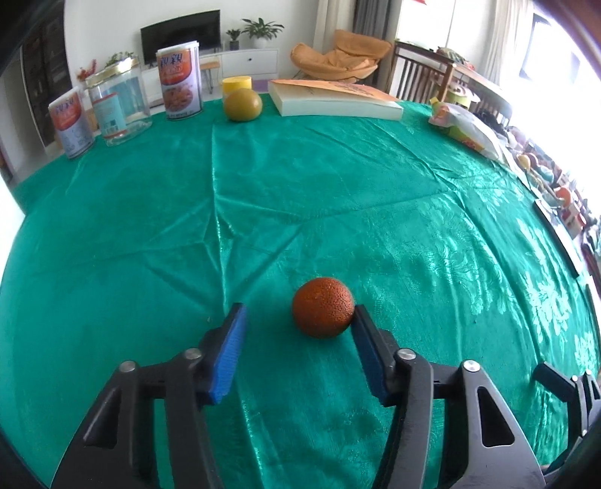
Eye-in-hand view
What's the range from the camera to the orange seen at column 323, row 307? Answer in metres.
roughly 0.107 metres
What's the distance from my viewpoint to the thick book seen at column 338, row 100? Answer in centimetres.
roughly 28.7 centimetres
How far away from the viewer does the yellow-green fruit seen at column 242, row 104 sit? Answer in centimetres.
roughly 25.1 centimetres
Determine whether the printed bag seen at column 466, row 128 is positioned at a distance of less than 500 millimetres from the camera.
yes
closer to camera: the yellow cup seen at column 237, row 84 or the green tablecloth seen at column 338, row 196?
the green tablecloth
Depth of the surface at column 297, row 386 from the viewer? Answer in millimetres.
roughly 106 millimetres
